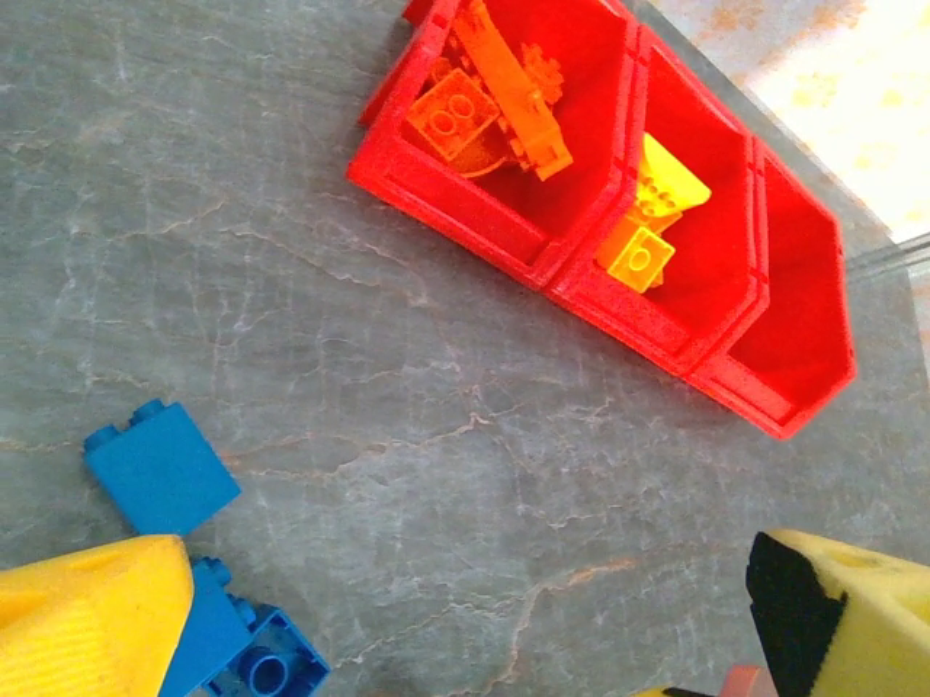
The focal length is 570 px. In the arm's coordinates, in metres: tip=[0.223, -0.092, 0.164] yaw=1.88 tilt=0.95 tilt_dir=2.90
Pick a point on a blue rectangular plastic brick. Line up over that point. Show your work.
Blue rectangular plastic brick: pixel (160, 471)
Going straight down, the gripper lands at: (224, 548)
Gap right in the picture ≈ -0.030 m
Gap up in the picture ≈ 0.024 m
Picture right, in the arm's axes = (cos(yaw), sin(yaw)) = (cos(1.88), sin(1.88)) = (-0.304, 0.953)
Picture up, in the arm's axes = (-sin(yaw), cos(yaw)) = (-0.953, -0.304)
Move = gap right × picture right + gap up × picture up = -0.030 × (-0.304, 0.953) + 0.024 × (-0.953, -0.304) = (-0.014, -0.036) m
Target = tip + move = (0.223, -0.092) + (-0.014, -0.036) = (0.209, -0.128) m
Distance to move = √((-0.014)² + (-0.036)²) = 0.039 m
Already lined up (within 0.02 m)? 0.039 ≥ 0.02, so no
